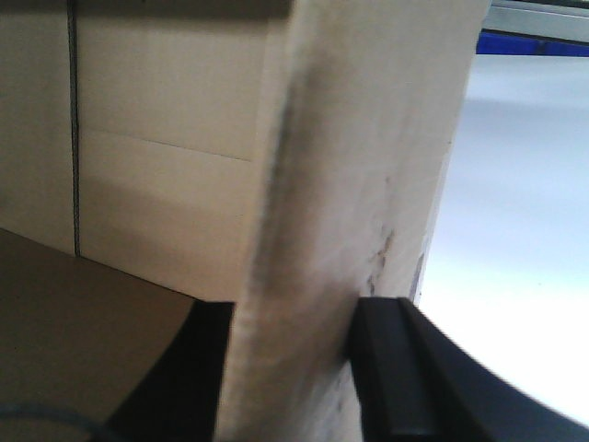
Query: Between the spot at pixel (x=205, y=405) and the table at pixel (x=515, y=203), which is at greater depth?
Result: The table at pixel (x=515, y=203)
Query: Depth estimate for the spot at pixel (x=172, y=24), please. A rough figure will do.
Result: 34 cm
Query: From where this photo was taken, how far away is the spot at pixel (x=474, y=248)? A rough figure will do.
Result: 44 cm
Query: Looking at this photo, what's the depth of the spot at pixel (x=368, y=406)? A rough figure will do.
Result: 8 cm
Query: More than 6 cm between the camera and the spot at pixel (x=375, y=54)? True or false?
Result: True
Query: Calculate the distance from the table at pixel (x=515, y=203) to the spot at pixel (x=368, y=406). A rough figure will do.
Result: 44 cm
